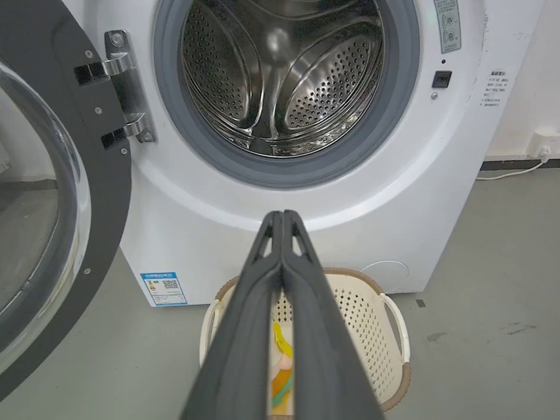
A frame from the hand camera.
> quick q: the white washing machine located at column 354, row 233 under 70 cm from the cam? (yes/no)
yes
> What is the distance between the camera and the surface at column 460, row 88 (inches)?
Approximately 14.6 in.
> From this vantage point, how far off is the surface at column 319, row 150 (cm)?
46.9 cm, roughly.
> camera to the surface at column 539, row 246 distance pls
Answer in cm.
It's about 75.5 cm away.
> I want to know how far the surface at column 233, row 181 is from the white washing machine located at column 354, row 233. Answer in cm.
23.1 cm
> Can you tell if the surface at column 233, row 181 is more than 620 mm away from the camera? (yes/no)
no
